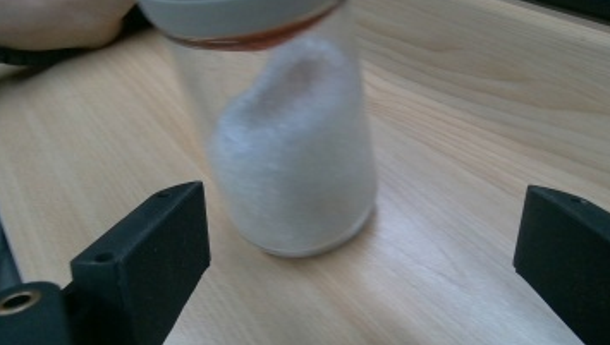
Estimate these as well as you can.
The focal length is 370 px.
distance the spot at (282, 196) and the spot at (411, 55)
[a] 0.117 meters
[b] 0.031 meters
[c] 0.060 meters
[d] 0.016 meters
[a] 0.117 meters
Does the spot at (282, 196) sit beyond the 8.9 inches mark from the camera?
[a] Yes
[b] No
[b] No
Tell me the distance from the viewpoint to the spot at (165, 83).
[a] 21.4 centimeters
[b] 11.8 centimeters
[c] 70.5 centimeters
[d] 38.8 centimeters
[a] 21.4 centimeters
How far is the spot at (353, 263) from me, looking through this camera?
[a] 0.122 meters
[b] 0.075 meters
[a] 0.122 meters
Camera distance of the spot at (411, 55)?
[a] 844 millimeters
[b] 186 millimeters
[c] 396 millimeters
[b] 186 millimeters
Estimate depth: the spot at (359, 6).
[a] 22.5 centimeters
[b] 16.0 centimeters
[a] 22.5 centimeters
